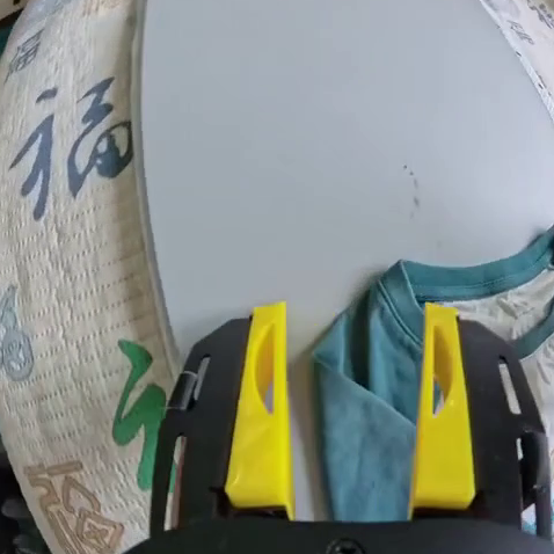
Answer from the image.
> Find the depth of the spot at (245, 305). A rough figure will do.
180 millimeters
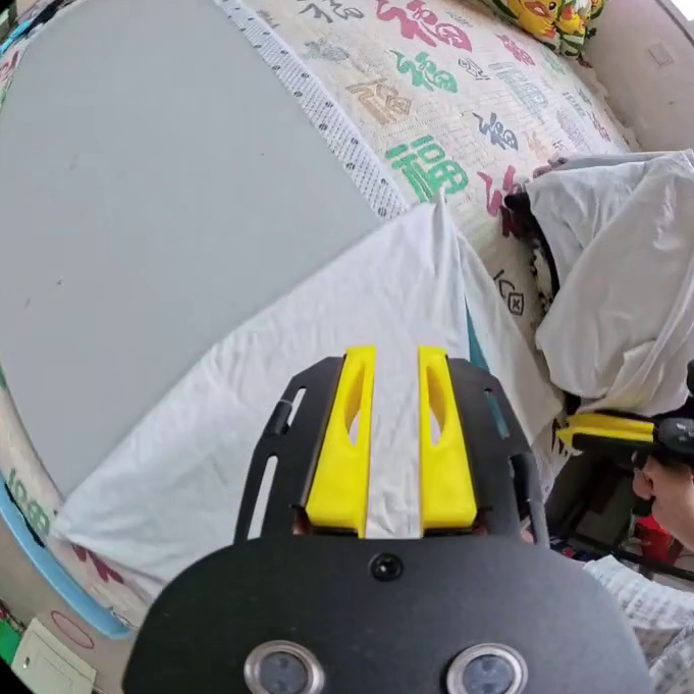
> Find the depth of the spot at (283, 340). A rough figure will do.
244 millimeters
